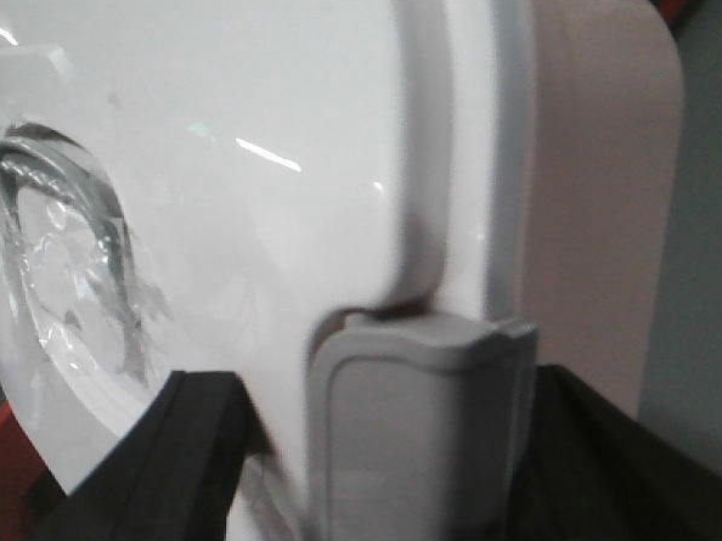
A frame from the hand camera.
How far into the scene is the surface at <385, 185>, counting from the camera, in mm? 83 millimeters.
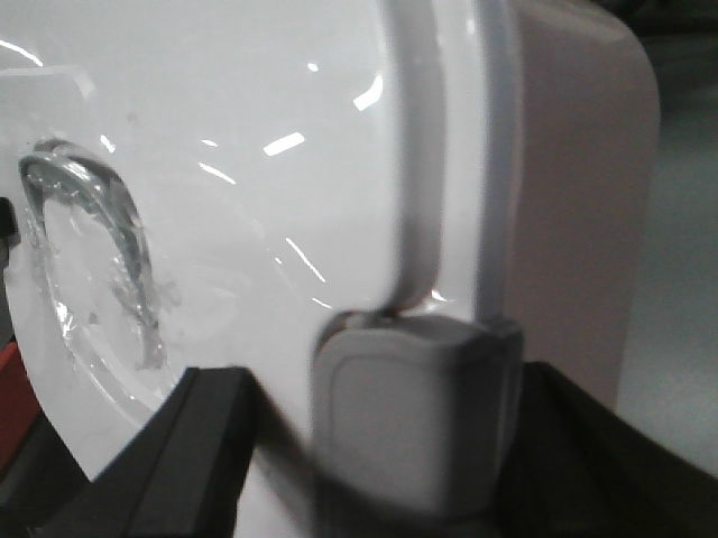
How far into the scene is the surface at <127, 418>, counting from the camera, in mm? 181 millimeters.
